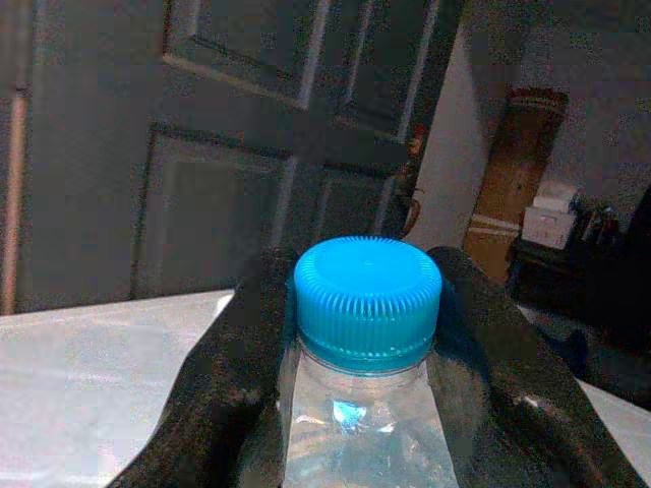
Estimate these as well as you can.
farther object (the spot at (316, 120) | the blue cap at pixel (366, 295)):
spot at (316, 120)
distance the spot at (92, 158) to the blue cap at pixel (366, 295) (centimetres):
46.1
sensor-to-spot at (280, 136) distance (centimetres):
62.9
nearest to cam (the spot at (320, 340)|the spot at (74, 121)):
spot at (320, 340)
